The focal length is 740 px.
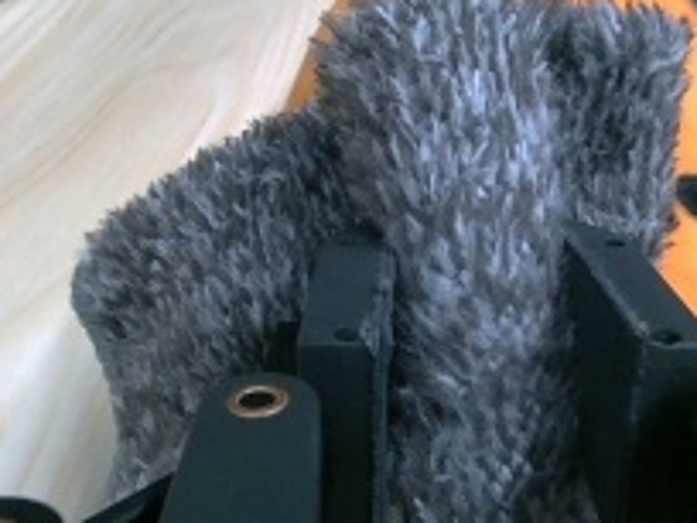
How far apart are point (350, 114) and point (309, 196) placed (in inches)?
0.62

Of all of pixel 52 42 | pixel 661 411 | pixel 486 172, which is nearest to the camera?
pixel 661 411

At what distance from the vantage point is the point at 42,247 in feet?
0.65

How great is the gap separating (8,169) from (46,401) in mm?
72

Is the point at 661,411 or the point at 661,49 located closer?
the point at 661,411

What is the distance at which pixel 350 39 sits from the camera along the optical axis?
10.6cm

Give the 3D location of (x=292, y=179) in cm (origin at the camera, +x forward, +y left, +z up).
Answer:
(11.2, 0.8, 1.2)

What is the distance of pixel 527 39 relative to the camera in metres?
0.11

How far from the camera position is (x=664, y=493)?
0.253 ft

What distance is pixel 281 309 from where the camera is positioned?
10.4 centimetres

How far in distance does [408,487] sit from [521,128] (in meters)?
0.05

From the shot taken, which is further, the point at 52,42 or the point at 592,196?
the point at 52,42

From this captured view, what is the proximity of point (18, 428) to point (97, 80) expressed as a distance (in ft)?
0.38

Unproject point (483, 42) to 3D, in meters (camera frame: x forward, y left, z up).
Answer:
(0.103, -0.019, 0.031)

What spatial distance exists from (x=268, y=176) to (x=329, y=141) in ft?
0.04

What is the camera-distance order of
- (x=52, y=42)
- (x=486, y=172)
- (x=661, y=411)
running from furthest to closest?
(x=52, y=42)
(x=486, y=172)
(x=661, y=411)

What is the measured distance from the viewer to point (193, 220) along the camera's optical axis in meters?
0.11

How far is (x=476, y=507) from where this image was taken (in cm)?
8.5

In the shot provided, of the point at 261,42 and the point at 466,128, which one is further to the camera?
the point at 261,42

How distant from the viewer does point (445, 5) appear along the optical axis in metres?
0.10

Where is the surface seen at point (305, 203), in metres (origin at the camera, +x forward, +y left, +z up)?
(0.111, 0.006, 0.009)

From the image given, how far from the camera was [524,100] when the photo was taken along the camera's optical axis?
0.10m
